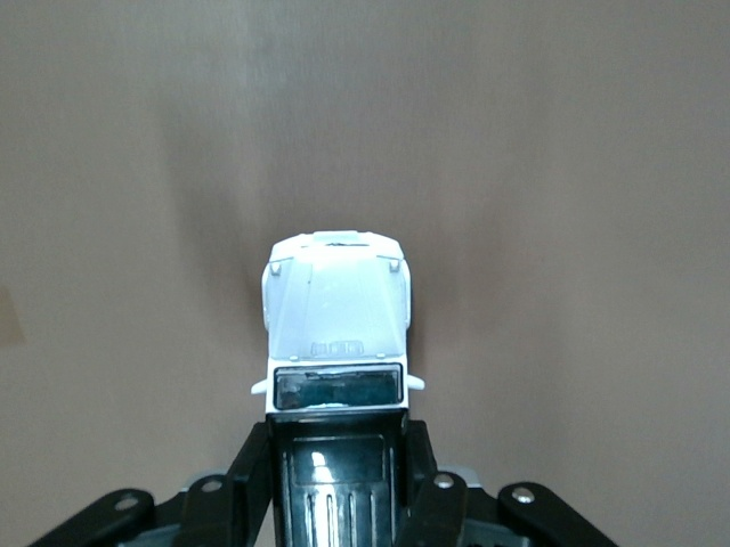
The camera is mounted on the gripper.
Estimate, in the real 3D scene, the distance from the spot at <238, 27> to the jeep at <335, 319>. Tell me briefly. distance from the spot at <238, 27> to the jeep at <335, 319> is roughly 0.111 meters
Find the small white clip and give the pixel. I don't see any small white clip in this image.
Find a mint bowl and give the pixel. I can't tell, because I don't see any mint bowl.
